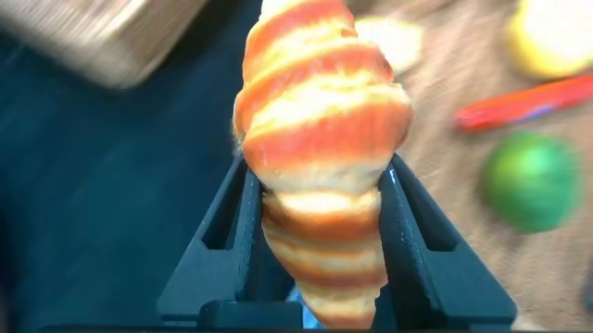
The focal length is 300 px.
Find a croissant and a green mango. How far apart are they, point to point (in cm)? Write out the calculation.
Croissant: pixel (321, 116), depth ≈ 8.5 cm
Green mango: pixel (532, 180), depth ≈ 23.3 cm
Offset in the image plane ≈ 17.9 cm
Depth offset = 23.3 - 8.5 = 14.8 cm
Total distance = √(offset in the image plane² + depth offset²) = √(17.9² + 14.8²) = 23.2 cm
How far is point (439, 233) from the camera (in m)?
0.080
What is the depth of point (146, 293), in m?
0.231
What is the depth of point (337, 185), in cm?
9.0
